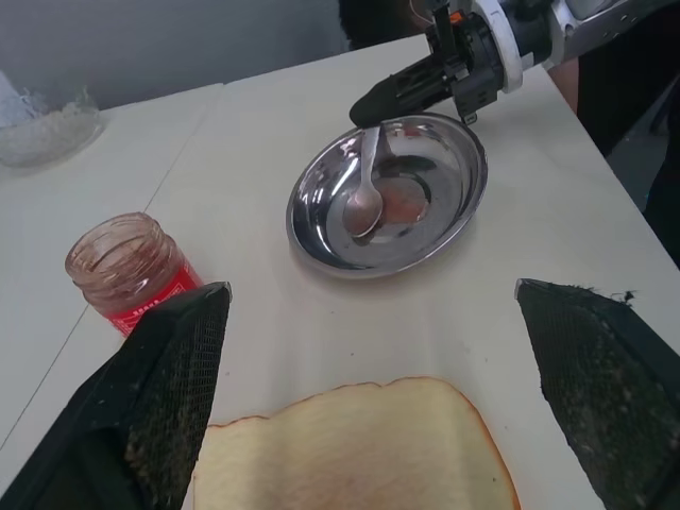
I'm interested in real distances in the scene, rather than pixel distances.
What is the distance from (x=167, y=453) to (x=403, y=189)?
0.270 m

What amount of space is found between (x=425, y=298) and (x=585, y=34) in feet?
0.625

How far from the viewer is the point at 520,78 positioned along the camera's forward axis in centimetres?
26.9

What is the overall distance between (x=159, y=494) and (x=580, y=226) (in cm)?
26.6

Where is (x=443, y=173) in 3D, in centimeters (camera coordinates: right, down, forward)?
(7.4, -6.0, 29.8)

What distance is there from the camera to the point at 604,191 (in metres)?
0.271

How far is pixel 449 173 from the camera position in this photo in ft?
0.967

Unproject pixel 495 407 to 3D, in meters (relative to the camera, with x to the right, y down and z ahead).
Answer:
(0.071, 0.069, 0.191)

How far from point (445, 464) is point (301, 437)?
0.066 meters

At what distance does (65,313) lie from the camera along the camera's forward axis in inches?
12.51

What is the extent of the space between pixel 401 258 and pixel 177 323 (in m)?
0.185

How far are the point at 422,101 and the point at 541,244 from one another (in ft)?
0.412

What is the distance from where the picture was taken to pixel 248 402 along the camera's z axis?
22.4 centimetres

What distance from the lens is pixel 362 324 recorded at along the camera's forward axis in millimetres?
244

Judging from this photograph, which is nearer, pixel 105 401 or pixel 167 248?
pixel 105 401

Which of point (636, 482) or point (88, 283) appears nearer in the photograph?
point (636, 482)

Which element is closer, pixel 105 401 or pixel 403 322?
pixel 105 401

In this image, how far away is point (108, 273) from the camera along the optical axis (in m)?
0.215

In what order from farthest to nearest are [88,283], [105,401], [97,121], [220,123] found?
[97,121], [220,123], [88,283], [105,401]

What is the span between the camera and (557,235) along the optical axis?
0.255 m

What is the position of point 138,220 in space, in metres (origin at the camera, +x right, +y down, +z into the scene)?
(-0.115, -0.021, 0.237)

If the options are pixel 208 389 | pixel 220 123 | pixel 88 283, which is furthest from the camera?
pixel 220 123

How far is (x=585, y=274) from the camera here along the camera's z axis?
231 millimetres
